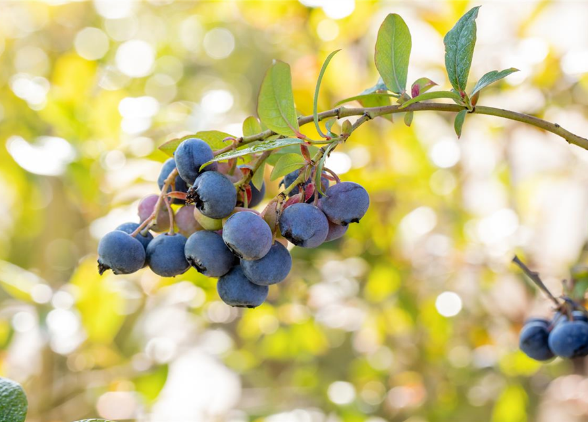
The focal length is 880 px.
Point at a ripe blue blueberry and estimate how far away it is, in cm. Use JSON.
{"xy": [268, 266], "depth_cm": 25.3}
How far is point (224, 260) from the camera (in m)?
0.257
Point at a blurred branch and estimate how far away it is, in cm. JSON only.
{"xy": [535, 279], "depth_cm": 32.9}
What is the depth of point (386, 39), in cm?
27.6
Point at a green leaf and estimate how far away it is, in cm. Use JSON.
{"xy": [255, 150], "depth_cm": 23.5}
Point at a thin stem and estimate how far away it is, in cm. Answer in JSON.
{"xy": [158, 203], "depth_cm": 26.9}
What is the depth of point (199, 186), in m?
0.249
